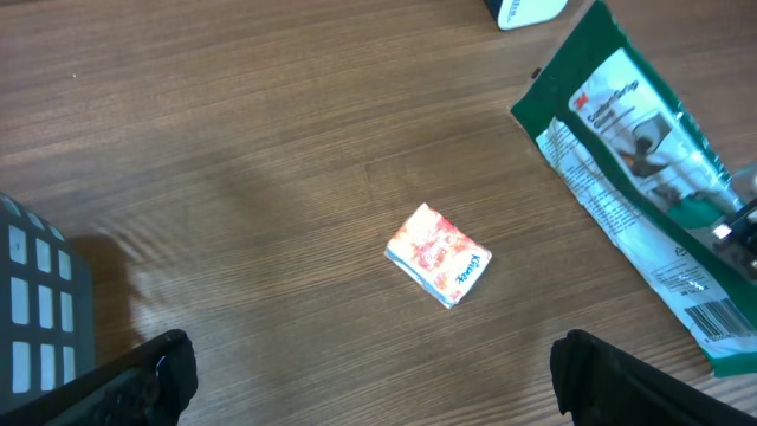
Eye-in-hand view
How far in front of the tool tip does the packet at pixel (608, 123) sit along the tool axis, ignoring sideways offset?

around 21.3 centimeters

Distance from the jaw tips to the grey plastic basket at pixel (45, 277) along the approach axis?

around 13.7 centimeters

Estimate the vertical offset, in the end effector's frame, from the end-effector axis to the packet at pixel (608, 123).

0.8 centimeters up

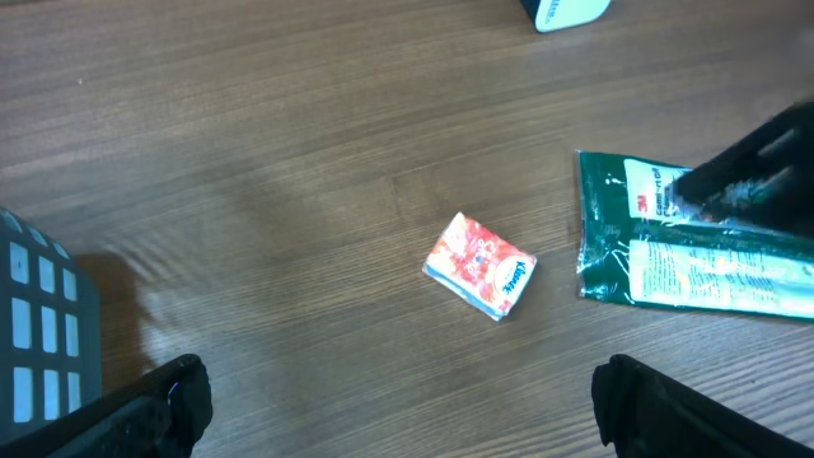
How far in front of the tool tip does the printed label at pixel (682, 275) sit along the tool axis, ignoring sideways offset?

around 22.2 centimeters

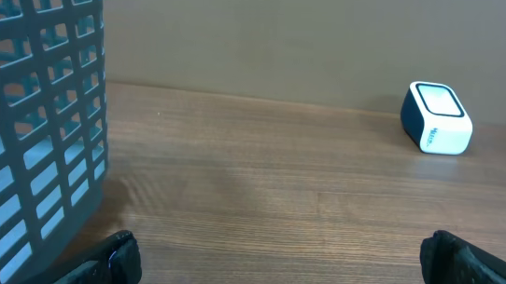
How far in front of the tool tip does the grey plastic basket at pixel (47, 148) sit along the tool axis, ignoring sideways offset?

around 12.1 centimeters

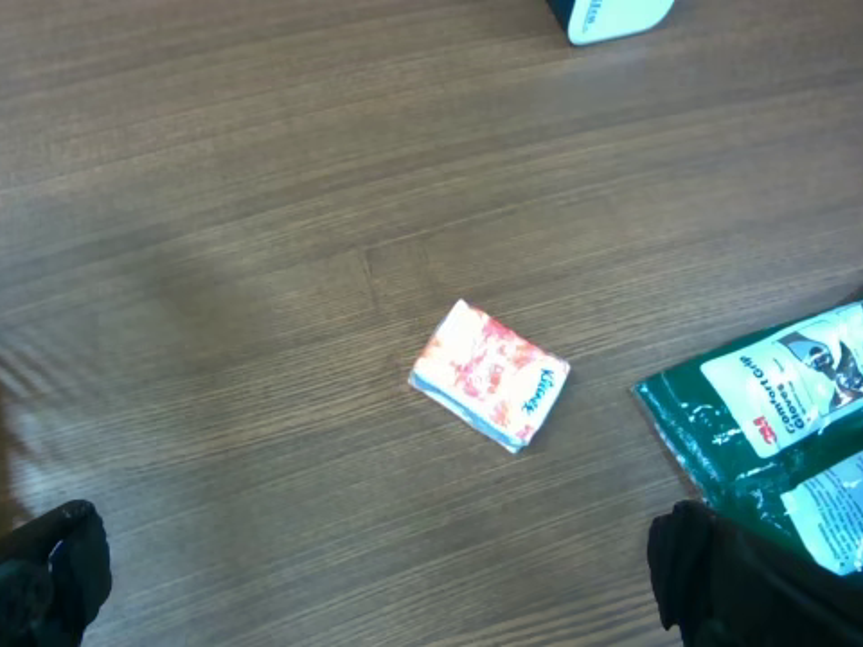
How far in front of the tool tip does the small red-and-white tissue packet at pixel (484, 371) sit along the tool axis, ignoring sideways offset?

around 20.2 centimeters

